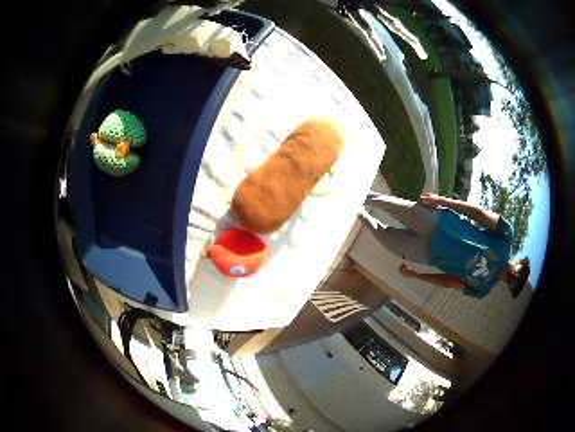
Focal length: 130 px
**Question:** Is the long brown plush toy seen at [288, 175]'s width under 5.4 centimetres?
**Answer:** No

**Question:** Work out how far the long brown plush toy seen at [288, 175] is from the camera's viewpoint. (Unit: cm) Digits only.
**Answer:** 16.2

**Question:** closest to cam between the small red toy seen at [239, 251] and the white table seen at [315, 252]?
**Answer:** small red toy

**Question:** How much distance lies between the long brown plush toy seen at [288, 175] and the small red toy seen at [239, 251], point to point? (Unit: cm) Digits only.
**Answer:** 12.6

